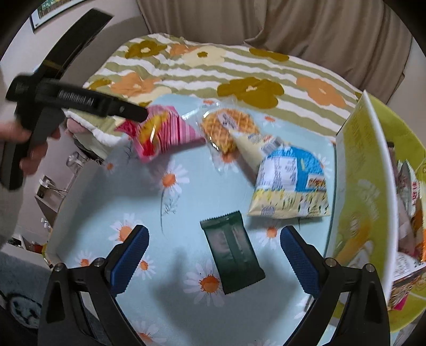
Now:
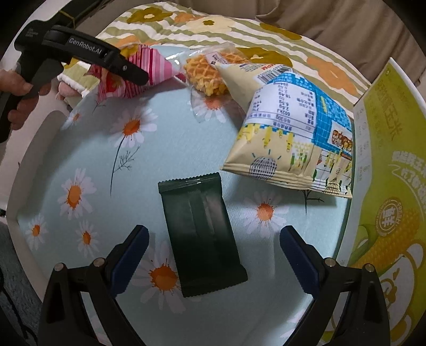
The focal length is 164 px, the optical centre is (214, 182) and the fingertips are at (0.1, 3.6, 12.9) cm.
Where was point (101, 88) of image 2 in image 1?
[138, 148]
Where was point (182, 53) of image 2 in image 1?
[197, 111]
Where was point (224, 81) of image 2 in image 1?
[237, 146]
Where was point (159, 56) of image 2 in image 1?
[184, 123]
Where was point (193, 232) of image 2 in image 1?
[228, 250]
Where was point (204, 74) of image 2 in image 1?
[219, 135]
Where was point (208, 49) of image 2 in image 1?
[218, 110]
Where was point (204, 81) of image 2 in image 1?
[220, 141]
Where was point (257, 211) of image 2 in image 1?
[266, 232]
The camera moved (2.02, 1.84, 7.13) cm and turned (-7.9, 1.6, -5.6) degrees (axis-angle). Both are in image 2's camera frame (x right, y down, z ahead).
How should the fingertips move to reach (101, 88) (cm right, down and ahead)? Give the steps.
Same point in image 1: (138, 148)
Lens distortion: too large to triangulate
Depth by eye ~ 11.5 cm
Right of the camera ~ -11.3 cm
Down from the camera ~ -9.4 cm
From the fingertips = (right, down, depth) - fingertips = (-11.3, -9.4, 11.5) - (0.1, 3.6, 12.9) = (-11.4, -13.0, -1.4) cm
Would the fingertips close on that exact spot? no
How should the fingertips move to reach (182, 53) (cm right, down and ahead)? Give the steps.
Same point in image 1: (197, 111)
Lens distortion: too large to triangulate
Depth by eye ~ 17.0 cm
Right of the camera ~ -4.3 cm
Down from the camera ~ -17.6 cm
From the fingertips = (right, down, depth) - fingertips = (-4.3, -17.6, 17.0) - (0.1, 3.6, 12.9) = (-4.4, -21.2, 4.1) cm
Would the fingertips close on that exact spot? no
